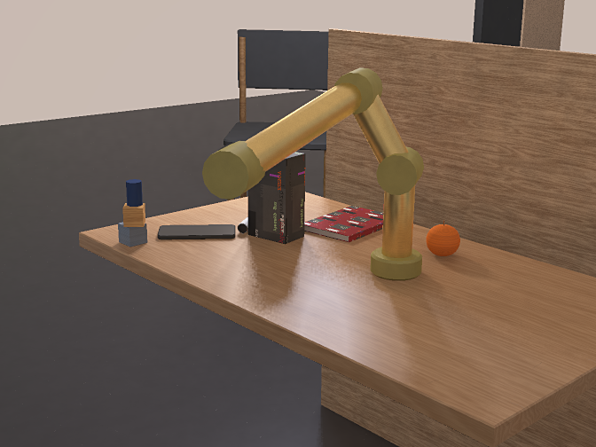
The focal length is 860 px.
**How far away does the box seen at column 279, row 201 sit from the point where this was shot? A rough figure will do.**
The distance between the lens and the box seen at column 279, row 201 is 159 centimeters.

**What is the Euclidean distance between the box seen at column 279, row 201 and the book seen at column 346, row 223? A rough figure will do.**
The box seen at column 279, row 201 and the book seen at column 346, row 223 are 17 centimeters apart.

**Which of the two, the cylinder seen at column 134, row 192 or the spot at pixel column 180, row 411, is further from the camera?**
Comparing the spot at pixel column 180, row 411 and the cylinder seen at column 134, row 192, the more distant object is the spot at pixel column 180, row 411.

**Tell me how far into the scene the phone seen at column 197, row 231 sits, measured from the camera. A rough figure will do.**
In this image, the depth of the phone seen at column 197, row 231 is roughly 164 centimeters.

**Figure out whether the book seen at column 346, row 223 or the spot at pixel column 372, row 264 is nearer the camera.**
The nearer to the camera, of the spot at pixel column 372, row 264 and the book seen at column 346, row 223, is the spot at pixel column 372, row 264.

